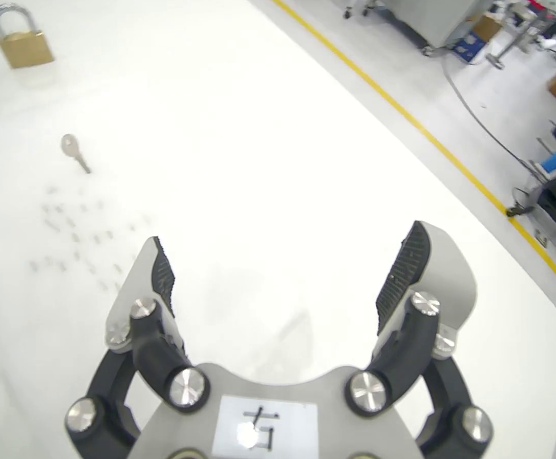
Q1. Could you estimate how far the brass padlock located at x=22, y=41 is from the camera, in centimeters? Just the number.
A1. 21.2

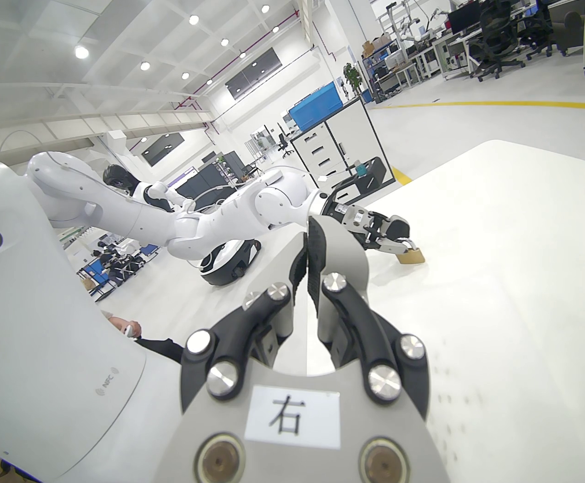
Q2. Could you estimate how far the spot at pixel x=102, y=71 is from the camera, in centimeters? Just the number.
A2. 389.5

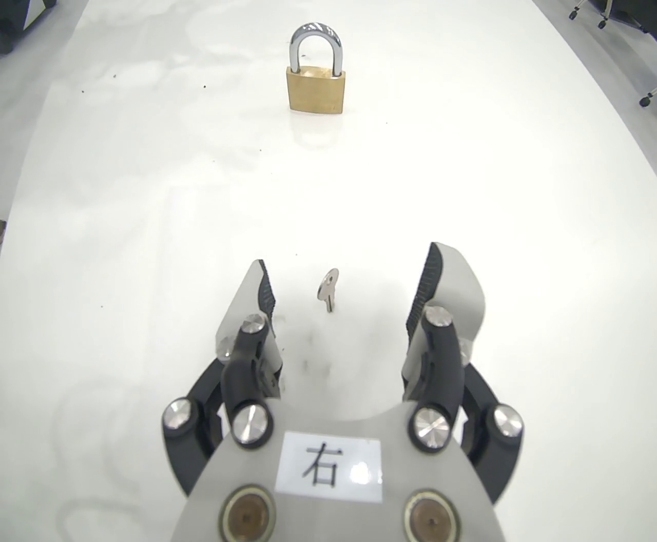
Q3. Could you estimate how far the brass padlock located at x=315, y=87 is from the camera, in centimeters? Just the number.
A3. 18.8

